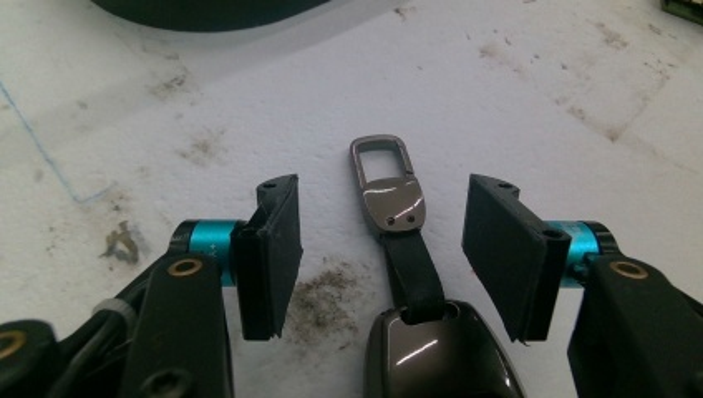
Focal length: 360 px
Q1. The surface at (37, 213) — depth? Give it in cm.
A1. 11.7 cm

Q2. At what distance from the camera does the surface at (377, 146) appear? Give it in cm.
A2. 14.0 cm

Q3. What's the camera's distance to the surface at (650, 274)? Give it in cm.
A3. 6.3 cm

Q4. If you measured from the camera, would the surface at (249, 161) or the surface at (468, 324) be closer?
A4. the surface at (468, 324)

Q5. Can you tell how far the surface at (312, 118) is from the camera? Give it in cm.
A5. 14.7 cm

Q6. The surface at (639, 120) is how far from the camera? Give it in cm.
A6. 16.3 cm

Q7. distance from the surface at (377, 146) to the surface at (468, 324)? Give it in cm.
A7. 7.6 cm

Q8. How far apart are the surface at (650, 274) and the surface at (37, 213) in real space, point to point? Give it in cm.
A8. 16.6 cm

